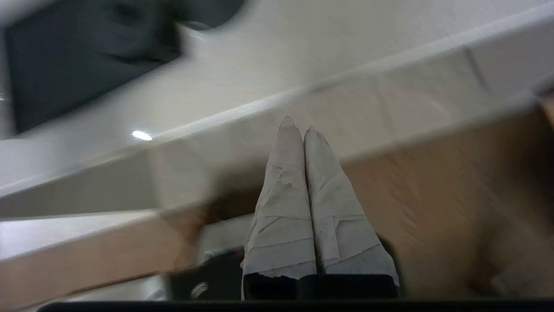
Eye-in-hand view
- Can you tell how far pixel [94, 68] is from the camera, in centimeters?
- Approximately 45.7cm
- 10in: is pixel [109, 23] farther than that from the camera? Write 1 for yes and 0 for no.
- 1
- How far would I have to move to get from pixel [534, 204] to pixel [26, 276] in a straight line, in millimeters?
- Approximately 2303mm
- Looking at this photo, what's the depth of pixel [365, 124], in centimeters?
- Approximately 116.5cm
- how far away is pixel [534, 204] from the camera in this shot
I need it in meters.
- Approximately 0.980m
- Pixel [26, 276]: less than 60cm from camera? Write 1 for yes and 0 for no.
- 0
